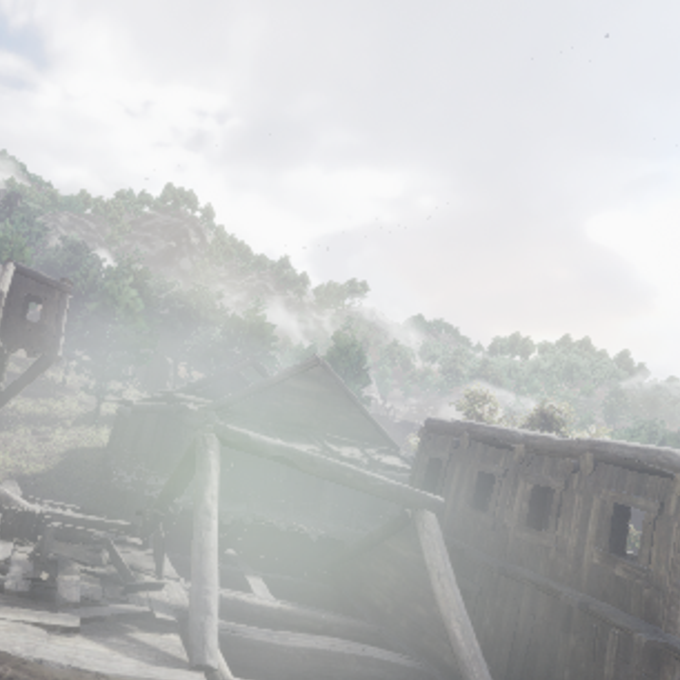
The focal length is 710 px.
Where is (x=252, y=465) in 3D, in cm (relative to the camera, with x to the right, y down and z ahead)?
(-368, 506, 2823)

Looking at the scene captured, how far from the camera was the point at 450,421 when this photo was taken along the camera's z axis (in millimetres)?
20232

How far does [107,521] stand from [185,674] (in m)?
8.82

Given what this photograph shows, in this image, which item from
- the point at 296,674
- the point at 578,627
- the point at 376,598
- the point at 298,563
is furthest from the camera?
the point at 298,563

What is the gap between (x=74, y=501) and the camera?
29.3 metres

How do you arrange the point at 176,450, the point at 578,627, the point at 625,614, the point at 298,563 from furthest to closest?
the point at 176,450 → the point at 298,563 → the point at 578,627 → the point at 625,614

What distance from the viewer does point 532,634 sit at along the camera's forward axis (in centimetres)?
1521

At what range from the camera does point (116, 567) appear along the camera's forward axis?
479 inches

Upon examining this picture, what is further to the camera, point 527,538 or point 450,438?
point 450,438

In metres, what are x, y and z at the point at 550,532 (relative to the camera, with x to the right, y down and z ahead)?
(4.13, 3.96, 15.52)

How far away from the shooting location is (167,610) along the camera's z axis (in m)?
11.6

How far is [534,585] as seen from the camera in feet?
50.5

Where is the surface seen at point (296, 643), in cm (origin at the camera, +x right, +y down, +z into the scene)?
(-82, 515, 1215)

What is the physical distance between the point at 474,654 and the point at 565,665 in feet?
9.88

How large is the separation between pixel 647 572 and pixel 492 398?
70.3 feet

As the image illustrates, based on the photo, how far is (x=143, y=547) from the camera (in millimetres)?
13858

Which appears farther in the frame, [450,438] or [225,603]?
[450,438]

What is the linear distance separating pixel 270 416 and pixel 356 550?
12557 mm

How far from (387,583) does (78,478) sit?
69.3 feet

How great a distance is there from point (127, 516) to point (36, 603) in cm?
1576

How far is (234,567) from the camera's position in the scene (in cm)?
1612

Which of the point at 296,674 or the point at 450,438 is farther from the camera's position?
the point at 450,438

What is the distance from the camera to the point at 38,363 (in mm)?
25616
